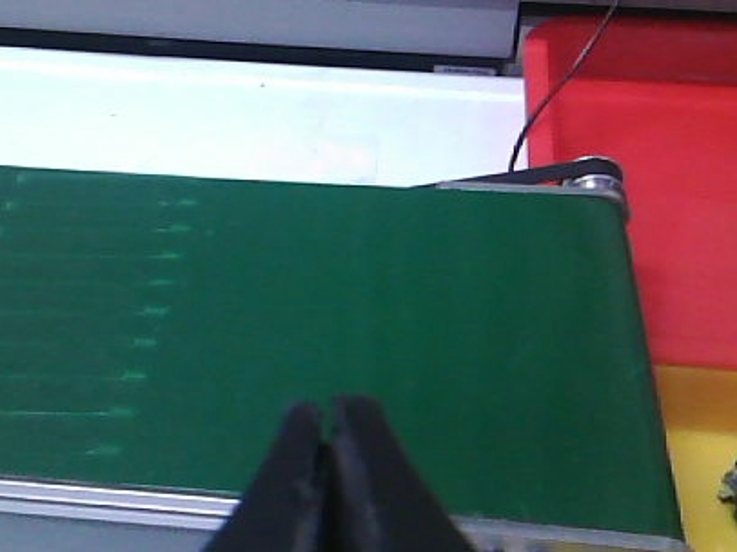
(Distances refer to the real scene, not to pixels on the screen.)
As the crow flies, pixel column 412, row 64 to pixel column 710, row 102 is 178 mm.
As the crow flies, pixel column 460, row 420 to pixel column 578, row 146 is 249 mm.
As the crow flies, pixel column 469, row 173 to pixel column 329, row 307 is 187 mm.
